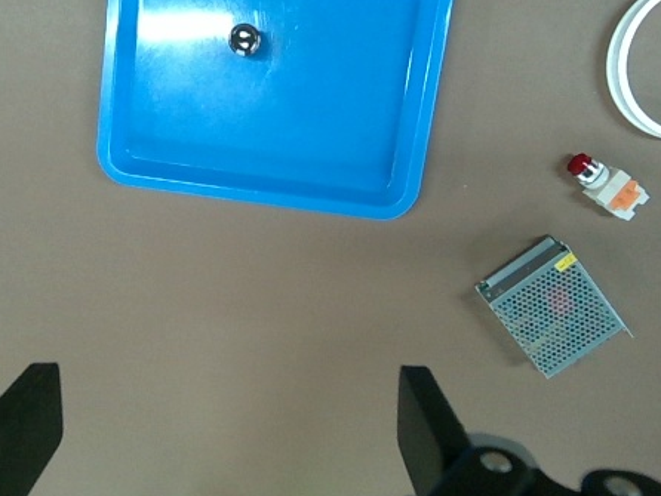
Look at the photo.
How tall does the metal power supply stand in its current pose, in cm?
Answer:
3.9
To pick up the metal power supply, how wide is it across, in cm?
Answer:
9.8
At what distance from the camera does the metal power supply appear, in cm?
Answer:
59.3
